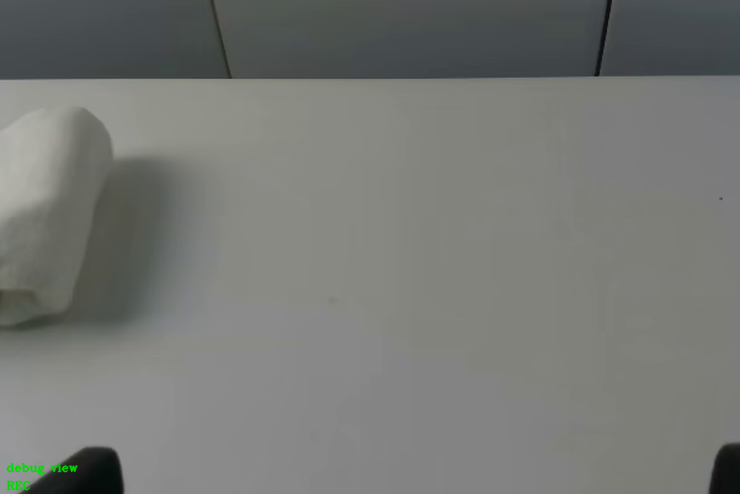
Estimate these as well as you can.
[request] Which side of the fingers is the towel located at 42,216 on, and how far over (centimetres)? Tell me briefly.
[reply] Roughly 20.7 centimeters left for the towel located at 42,216.
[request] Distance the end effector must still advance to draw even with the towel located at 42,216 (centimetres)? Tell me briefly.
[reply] Looks like 35.3 centimeters.
